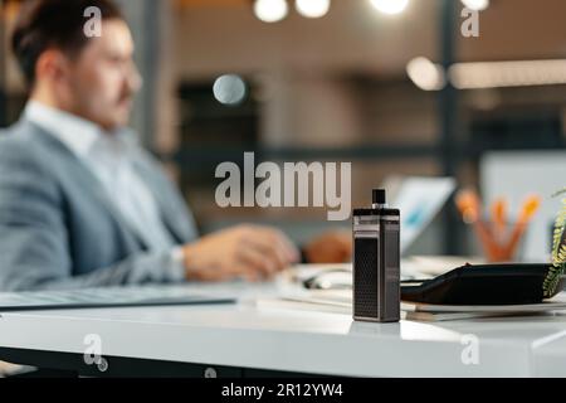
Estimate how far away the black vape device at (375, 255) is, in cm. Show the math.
Opposite edges: (376, 188), (375, 322)
Physical size ≈ 9.8 cm
Size in the image = sqrt((376 - 375)^2 + (322 - 188)^2) = 134 px
Focal length ≈ 1500 px
Distance from the camera = focal length * physical size / size in the image = 1500 * 9.8 / 134 = 109.7 cm
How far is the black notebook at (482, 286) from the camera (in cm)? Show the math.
Opposite edges: (400, 283), (562, 283)
Physical size ≈ 11.9 cm
Size in the image = 562 - 400 = 162 px
Distance from the camera = focal length * physical size / size in the image = 1500 * 11.9 / 162 = 110.2 cm
